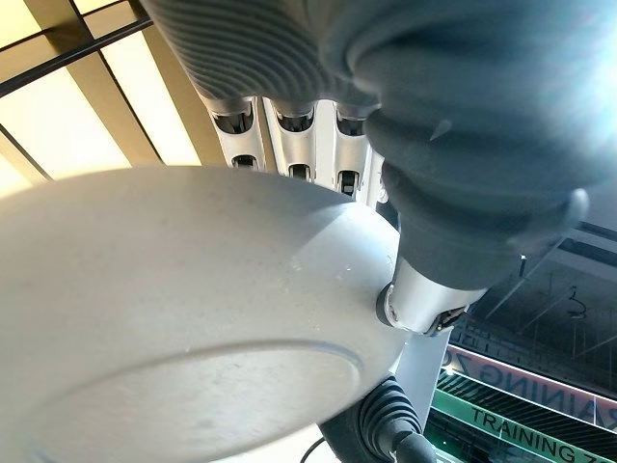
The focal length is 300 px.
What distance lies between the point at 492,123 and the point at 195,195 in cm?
6.8

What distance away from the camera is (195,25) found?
0.062 meters

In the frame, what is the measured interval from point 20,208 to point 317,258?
0.075 metres

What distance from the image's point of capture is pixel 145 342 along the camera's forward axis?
0.284 feet

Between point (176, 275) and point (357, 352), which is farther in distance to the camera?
point (357, 352)

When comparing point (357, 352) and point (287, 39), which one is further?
point (357, 352)

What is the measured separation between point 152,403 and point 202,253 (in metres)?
0.067

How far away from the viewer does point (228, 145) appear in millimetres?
129

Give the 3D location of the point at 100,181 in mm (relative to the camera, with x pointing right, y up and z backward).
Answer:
(-53, 17, -76)

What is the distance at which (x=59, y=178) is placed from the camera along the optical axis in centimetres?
7.6

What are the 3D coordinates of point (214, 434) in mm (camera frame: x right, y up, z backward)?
(-47, -88, -143)

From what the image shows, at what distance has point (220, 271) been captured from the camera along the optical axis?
0.282ft

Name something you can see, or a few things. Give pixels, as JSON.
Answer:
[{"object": "plate", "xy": [194, 318]}]

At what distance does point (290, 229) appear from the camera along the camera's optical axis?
89 millimetres

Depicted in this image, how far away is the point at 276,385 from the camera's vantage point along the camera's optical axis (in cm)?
12.2

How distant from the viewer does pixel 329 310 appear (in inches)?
4.03

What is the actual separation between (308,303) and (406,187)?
5.1 centimetres

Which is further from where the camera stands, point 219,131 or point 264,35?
point 219,131
